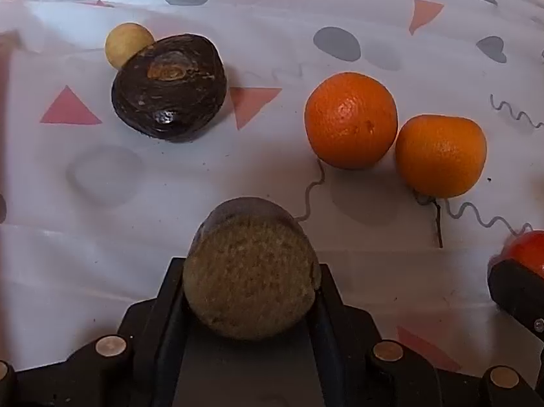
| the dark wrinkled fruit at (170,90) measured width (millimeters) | 47 |
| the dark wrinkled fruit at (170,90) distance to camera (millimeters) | 150 |
